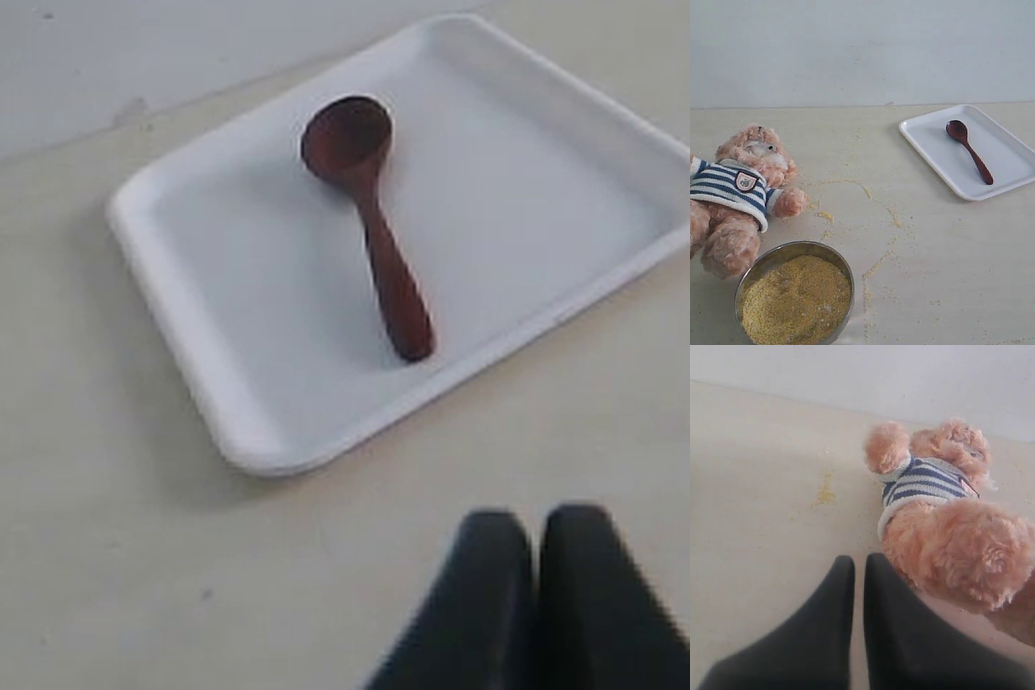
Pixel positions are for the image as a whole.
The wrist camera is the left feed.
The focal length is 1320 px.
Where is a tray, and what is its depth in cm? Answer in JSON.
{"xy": [549, 186], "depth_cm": 52.1}
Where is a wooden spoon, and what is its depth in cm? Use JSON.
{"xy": [380, 251], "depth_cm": 50.0}
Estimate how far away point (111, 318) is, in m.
0.544
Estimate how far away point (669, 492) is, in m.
0.374
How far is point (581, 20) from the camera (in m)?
0.638
